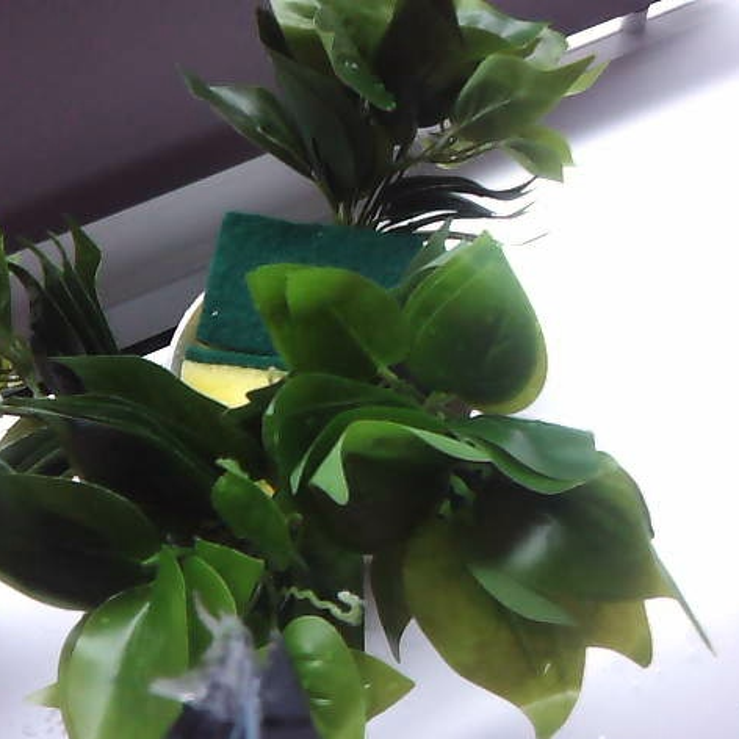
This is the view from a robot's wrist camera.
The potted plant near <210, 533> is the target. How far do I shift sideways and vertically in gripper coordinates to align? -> left: 0.025 meters / down: 0.062 meters
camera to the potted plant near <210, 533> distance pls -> 0.209 meters
